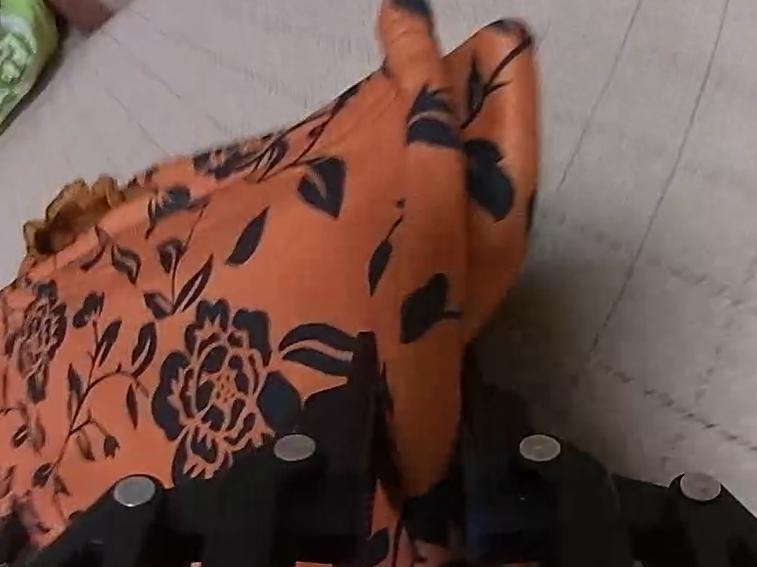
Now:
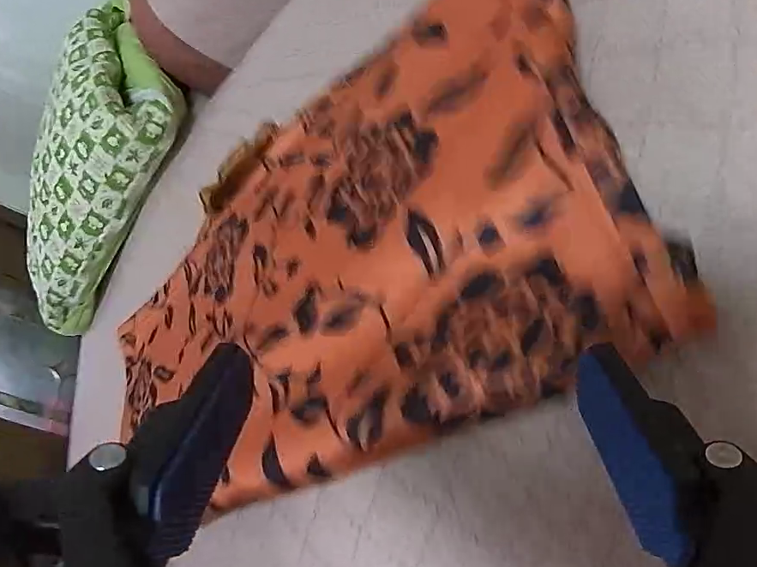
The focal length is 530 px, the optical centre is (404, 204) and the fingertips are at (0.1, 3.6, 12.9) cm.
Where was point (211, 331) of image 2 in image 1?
[23, 427]
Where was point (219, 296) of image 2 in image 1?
[32, 389]
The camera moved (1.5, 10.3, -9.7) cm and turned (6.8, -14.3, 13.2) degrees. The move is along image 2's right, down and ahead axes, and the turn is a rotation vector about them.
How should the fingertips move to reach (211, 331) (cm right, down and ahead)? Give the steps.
Same point in image 1: (23, 427)
Lens distortion: too large to triangulate
Depth ~ 32.6 cm
Right of the camera ~ -12.8 cm
Down from the camera ~ 8.4 cm
Offset = (right, down, depth) - fingertips = (-12.8, 8.4, 32.6) - (0.1, 3.6, 12.9) = (-12.9, 4.8, 19.7) cm
Between the fingers? no
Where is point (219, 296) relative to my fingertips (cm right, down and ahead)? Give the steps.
Same point in image 1: (32, 389)
Lens distortion: too large to triangulate
Depth ~ 33.9 cm
Right of the camera ~ -12.5 cm
Down from the camera ~ 6.3 cm
Offset = (right, down, depth) - fingertips = (-12.5, 6.3, 33.9) - (0.1, 3.6, 12.9) = (-12.6, 2.7, 21.0) cm
Between the fingers? no
